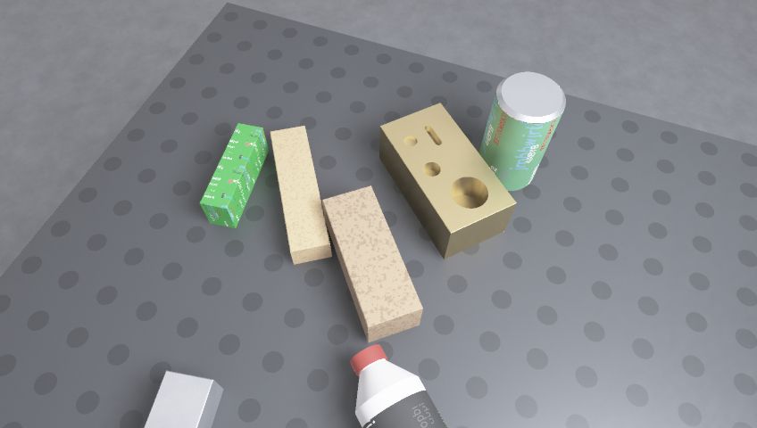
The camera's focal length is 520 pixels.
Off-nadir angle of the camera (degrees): 31
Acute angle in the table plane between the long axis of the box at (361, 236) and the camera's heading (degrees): 21
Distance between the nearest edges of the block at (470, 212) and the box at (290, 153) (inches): 3
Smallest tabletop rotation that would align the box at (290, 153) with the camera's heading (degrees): 14
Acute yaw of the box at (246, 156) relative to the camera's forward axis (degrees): 12
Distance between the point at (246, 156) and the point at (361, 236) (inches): 6
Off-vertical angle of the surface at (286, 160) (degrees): 90
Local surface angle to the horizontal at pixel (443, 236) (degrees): 90
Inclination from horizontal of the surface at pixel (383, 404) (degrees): 18
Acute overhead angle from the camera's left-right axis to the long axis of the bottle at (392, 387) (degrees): 62
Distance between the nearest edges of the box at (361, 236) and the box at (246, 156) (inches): 4
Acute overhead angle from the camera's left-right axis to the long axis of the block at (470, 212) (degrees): 63
